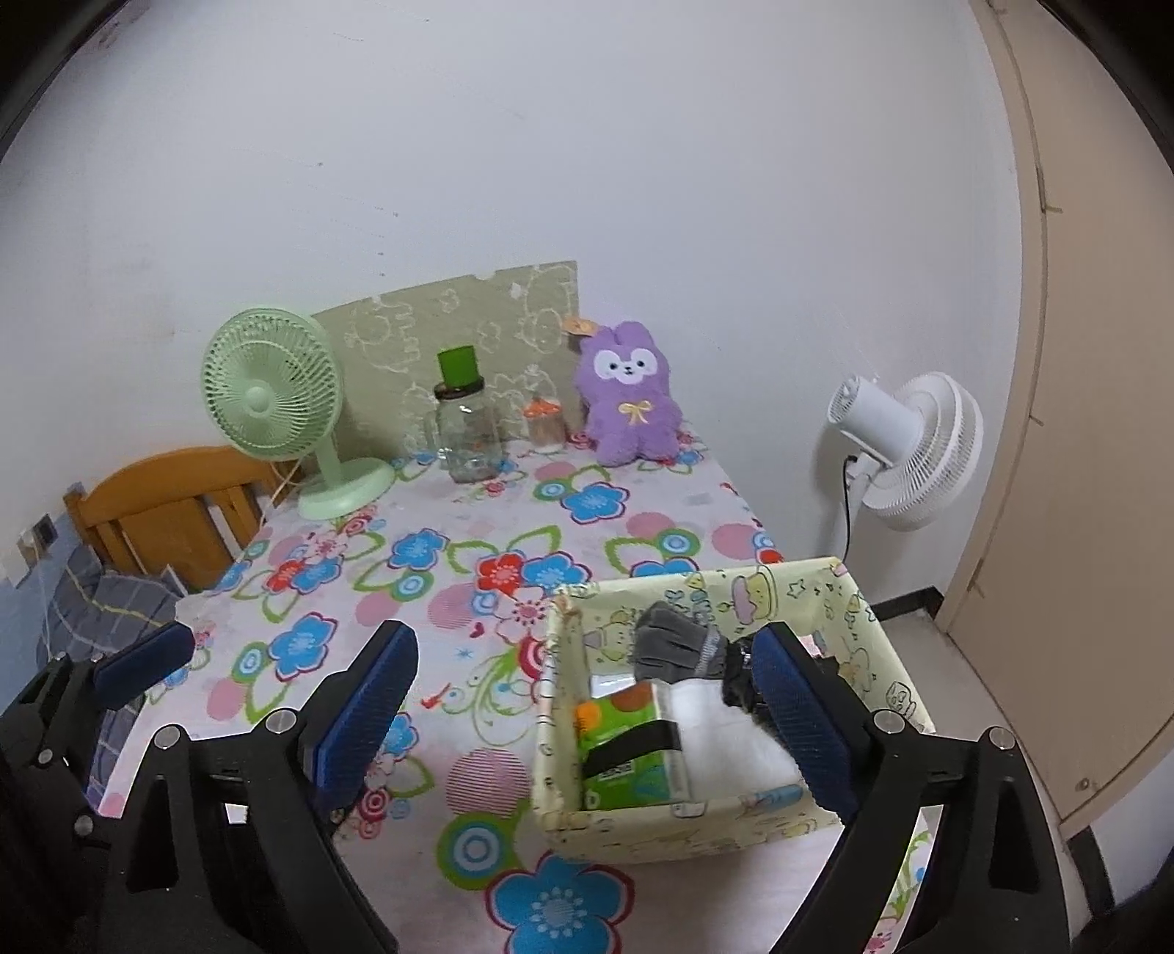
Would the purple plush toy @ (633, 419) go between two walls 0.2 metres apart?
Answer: Yes.
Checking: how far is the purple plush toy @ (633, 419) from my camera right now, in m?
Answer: Around 0.606 metres.
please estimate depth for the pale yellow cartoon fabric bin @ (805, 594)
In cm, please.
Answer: Around 27.8 centimetres.
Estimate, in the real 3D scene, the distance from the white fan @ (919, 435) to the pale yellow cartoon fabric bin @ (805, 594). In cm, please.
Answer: Around 52.6 centimetres.
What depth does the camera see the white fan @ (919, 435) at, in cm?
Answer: Around 58.1 centimetres.
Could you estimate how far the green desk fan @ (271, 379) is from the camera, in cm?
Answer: Around 43.9 centimetres.
